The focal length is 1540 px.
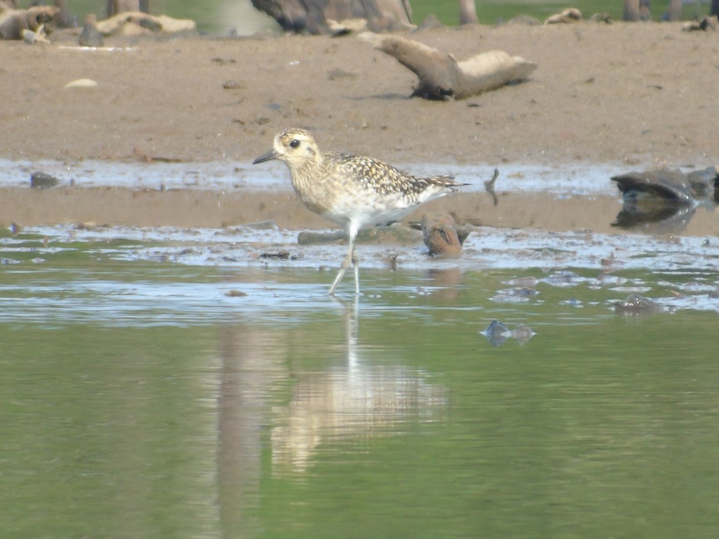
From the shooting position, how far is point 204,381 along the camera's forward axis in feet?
20.7

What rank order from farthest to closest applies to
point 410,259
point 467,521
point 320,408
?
1. point 410,259
2. point 320,408
3. point 467,521

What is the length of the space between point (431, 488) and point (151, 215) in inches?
367

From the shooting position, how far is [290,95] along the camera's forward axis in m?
19.1

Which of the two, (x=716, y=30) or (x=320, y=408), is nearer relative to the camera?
(x=320, y=408)

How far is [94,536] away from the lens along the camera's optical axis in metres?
4.20

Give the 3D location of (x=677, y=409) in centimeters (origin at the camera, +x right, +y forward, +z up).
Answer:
(120, 582, -53)

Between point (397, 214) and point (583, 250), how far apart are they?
5.68 feet

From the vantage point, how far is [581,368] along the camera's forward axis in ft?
21.8

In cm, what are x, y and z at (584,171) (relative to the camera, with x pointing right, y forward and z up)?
(245, 1676, 107)

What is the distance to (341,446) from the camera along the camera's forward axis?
521 centimetres

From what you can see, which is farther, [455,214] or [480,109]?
[480,109]

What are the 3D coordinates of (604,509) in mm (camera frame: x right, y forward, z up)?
(710, 4470, -697)

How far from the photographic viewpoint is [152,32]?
75.8ft

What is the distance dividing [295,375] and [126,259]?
442 centimetres

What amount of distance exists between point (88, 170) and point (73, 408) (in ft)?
38.7

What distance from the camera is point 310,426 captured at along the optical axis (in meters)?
5.48

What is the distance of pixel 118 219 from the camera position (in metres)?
13.4

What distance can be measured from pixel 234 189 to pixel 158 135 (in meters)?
2.40

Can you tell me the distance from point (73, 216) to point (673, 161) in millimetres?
6884

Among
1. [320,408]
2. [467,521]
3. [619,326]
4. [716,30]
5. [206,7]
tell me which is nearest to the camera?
[467,521]

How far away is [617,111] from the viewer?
18461mm

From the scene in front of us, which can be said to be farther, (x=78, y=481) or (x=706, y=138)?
(x=706, y=138)
